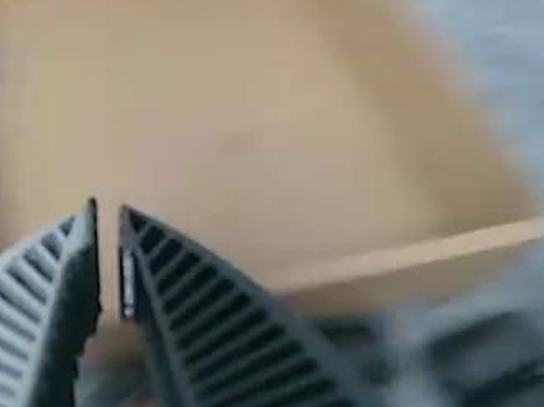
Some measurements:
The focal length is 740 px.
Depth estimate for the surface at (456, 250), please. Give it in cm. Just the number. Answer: 19.7
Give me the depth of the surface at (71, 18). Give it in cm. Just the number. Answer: 25.1
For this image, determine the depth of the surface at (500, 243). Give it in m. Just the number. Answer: 0.200
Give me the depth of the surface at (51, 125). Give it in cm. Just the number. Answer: 22.6
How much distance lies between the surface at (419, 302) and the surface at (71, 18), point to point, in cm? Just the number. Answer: 14.9
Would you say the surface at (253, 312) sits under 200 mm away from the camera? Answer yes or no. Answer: yes
